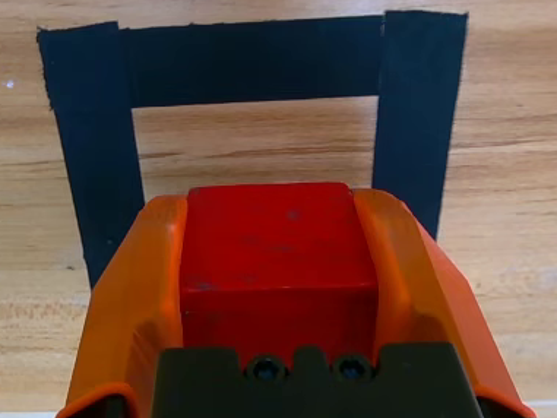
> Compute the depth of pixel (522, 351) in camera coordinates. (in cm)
19.2
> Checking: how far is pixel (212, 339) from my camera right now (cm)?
11.3
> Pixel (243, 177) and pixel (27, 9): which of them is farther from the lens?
pixel (243, 177)
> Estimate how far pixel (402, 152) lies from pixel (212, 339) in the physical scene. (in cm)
7.3
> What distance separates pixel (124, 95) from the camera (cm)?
14.1
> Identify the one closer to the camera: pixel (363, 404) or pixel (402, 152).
pixel (363, 404)
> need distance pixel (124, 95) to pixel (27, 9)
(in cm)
3.0
